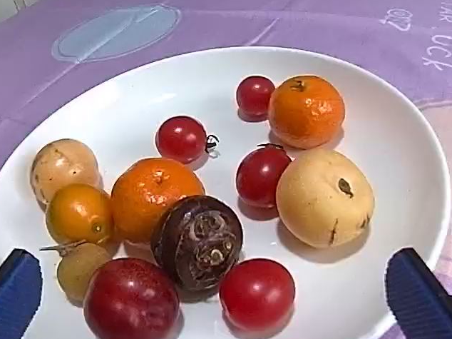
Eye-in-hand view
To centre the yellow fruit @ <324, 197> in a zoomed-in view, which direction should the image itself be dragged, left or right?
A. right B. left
B.
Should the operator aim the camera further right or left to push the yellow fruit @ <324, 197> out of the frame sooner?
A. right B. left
B.
